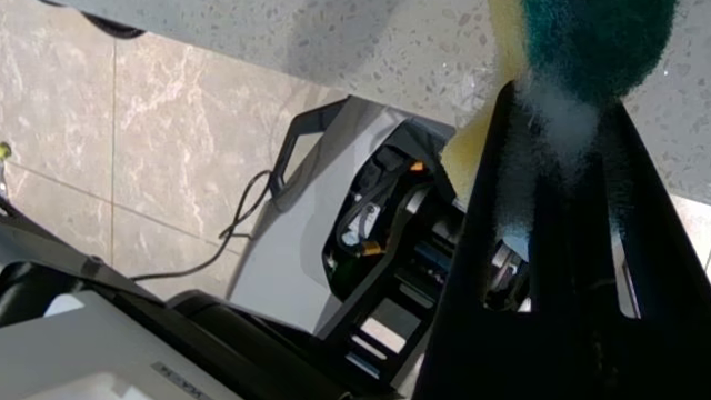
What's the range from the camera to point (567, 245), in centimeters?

Roughly 9.1 centimeters

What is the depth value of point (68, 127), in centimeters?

Roughly 170.6 centimeters

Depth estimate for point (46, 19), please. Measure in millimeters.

Roughly 1634 millimeters

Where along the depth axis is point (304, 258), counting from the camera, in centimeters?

Roughly 120.9 centimeters

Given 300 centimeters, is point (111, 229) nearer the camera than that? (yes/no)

Yes

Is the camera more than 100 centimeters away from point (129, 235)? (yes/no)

Yes

